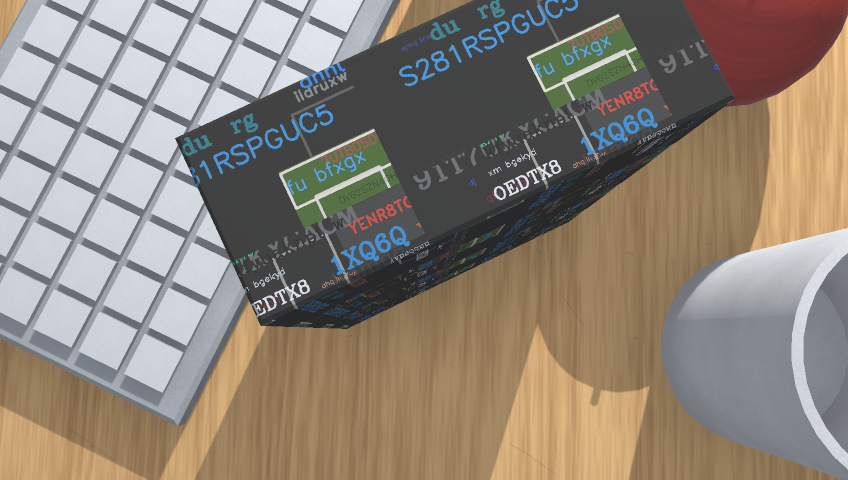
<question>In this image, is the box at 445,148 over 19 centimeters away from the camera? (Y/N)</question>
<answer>N</answer>
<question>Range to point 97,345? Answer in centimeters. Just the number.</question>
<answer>29.8</answer>
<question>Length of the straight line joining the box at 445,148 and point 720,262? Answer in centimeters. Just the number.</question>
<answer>19.3</answer>
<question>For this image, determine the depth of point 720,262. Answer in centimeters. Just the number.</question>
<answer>30.6</answer>
